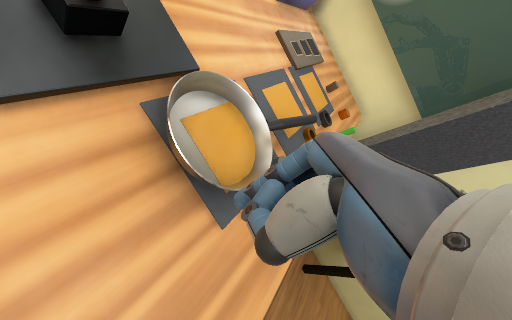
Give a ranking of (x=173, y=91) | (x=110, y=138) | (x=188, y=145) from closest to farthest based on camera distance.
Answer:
1. (x=110, y=138)
2. (x=173, y=91)
3. (x=188, y=145)

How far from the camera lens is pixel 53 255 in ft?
0.526

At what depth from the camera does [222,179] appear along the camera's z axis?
0.290 meters

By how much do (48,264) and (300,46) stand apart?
73.2cm

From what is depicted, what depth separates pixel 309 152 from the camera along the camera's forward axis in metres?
0.108

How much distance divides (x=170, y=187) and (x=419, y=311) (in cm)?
24.2

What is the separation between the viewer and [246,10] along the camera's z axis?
19.64 inches

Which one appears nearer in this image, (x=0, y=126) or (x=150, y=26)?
(x=0, y=126)

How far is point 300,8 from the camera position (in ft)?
2.664

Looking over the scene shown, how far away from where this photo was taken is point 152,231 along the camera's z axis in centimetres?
21.4

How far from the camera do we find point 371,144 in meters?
0.900

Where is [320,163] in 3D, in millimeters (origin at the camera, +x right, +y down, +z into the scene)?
(31, 2, 97)

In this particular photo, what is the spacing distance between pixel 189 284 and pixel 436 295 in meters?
0.243

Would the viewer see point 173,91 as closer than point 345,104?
Yes

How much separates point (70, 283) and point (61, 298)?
0.033 ft

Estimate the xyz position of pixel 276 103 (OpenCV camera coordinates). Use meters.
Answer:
(0.046, -0.128, 0.457)

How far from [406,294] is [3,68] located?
0.932ft

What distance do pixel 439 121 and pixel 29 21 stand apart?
1.059m

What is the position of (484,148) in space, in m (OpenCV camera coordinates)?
(0.796, -0.040, 0.704)

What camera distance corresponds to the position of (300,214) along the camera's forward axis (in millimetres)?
78

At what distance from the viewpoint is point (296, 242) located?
3.19 inches

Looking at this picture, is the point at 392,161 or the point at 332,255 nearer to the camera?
the point at 392,161

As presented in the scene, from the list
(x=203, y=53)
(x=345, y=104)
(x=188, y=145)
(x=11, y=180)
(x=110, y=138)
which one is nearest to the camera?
(x=11, y=180)
